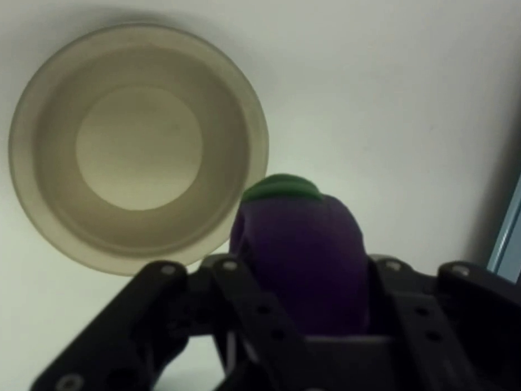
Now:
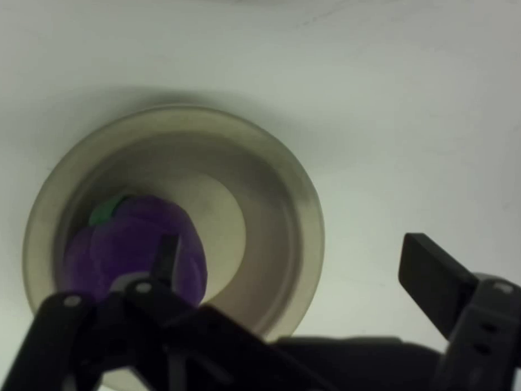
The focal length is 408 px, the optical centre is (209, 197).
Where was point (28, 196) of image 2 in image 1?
[9, 104]
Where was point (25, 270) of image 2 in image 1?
[11, 165]
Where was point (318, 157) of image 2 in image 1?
[275, 81]
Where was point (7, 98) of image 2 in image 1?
out of view
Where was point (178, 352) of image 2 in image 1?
on the gripper
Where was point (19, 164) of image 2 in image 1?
[0, 73]
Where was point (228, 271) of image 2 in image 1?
[191, 180]
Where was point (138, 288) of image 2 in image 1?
on the gripper
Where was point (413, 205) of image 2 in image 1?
[357, 129]
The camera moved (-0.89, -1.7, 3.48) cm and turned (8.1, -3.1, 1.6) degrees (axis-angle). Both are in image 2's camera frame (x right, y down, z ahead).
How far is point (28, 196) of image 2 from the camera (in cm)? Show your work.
Match in image 1: (9, 104)
Lens distortion: small
Without the rotation = (9, 104) rotated by (-8.1, 3.1, -1.6) degrees = (38, 170)
Disparity in y = 170 - 196 = -26 px
Pixels from centre = 170 - 197 = -27 px
Depth = (focal length * move down - pixels from centre * move ahead) / disparity = (408 * (-1.7) - (-27) * 3.48) / (-26) = (-693.6 - (-93.96)) / (-26) = -599.64 / (-26) = 23.1 cm
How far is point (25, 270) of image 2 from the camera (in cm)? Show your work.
Match in image 1: (11, 165)
Lens distortion: small
Without the rotation = (11, 165) rotated by (-8.1, 3.1, -1.6) degrees = (38, 228)
Disparity in y = 228 - 270 = -42 px
Pixels from centre = 228 - 197 = 31 px
Depth = (focal length * move down - pixels from centre * move ahead) / disparity = (408 * (-1.7) - 31 * 3.48) / (-42) = (-693.6 - 107.88) / (-42) = -801.48 / (-42) = 19.1 cm
